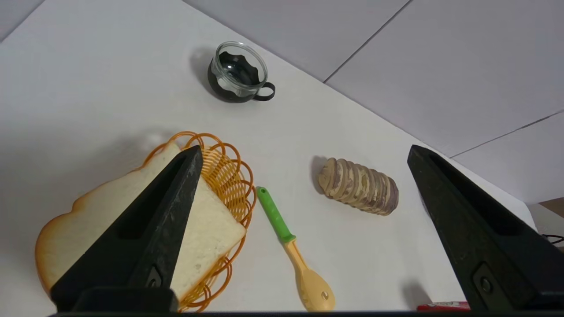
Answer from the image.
From where the picture was taken, the basket at (x=224, y=172) is about 322 millimetres away.
Between pixel (x=480, y=41) and the bread at (x=206, y=238), the nearer to the camera turns out to be the bread at (x=206, y=238).
The scene depth at pixel (x=302, y=101) is 493 millimetres.
Between pixel (x=200, y=278) and pixel (x=70, y=263), the nearer to the camera turns out to be pixel (x=70, y=263).
Pixel (x=143, y=14) lies at roughly 392 millimetres from the camera.
